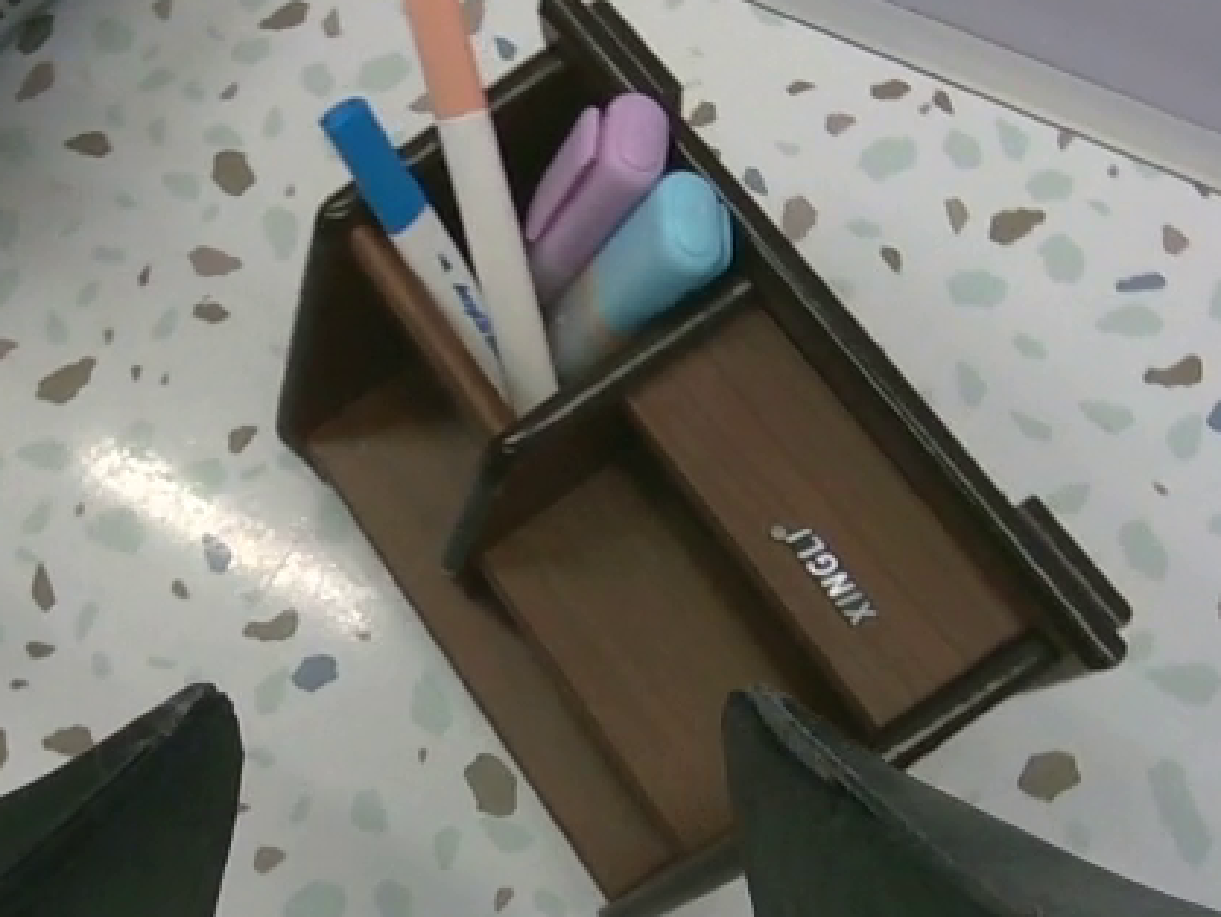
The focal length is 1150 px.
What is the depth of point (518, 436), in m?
0.261
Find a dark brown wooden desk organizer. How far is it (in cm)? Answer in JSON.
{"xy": [597, 568], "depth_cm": 29.9}
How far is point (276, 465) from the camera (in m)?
0.411
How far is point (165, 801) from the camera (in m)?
0.118
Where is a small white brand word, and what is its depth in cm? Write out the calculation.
Location: (798, 538)
Edge pixels: (787, 528), (871, 618)
Span in the image = sqrt((871 - 787)^2 + (618 - 528)^2) = 123 px
Actual span: about 2.6 cm
Distance from the camera = focal length * actual span / span in the image = 1150 * 2.6 / 123 = 24.3 cm
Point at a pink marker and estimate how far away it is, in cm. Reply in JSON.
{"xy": [442, 39], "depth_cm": 26.0}
